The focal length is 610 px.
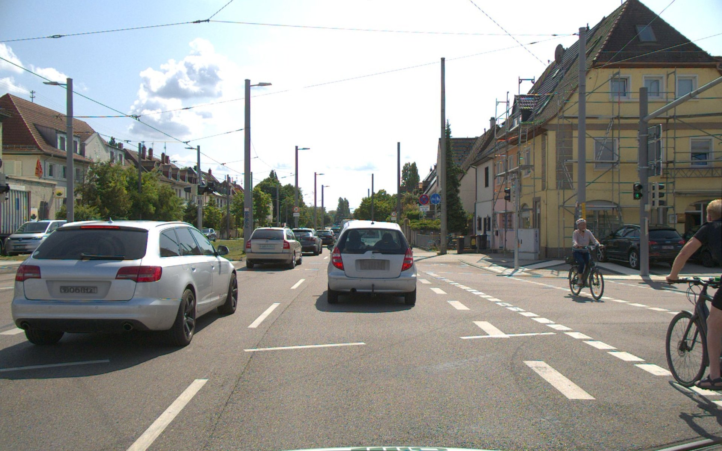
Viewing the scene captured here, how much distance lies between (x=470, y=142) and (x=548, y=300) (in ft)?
190

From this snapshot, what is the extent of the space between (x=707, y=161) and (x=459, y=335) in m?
26.4

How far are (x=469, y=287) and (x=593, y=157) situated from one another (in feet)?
54.9

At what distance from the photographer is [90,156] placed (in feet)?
222

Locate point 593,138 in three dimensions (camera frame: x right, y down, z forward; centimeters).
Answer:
(1087, -382, 2917)

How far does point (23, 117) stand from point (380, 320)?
200 ft

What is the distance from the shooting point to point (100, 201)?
2408 inches

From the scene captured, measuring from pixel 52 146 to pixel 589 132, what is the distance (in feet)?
170

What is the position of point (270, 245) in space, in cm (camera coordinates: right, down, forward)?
(-333, 80, 2104)

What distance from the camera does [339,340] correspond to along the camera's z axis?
7711mm

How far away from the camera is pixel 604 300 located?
12.7m

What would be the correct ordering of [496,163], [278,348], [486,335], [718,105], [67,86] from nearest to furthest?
[278,348] < [486,335] < [718,105] < [67,86] < [496,163]

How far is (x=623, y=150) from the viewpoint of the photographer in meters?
29.2

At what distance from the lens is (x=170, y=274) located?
268 inches

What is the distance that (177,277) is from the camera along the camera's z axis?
6921 millimetres

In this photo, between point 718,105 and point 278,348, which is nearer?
point 278,348

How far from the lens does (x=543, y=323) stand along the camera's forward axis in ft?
31.0

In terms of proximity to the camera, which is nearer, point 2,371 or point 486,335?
point 2,371

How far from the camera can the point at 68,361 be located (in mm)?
6317

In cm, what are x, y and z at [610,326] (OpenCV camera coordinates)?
(365, 150, 909)

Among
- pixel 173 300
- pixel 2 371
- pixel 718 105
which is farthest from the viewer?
pixel 718 105

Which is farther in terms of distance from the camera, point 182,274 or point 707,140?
point 707,140

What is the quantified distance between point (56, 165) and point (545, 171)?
49.5 metres
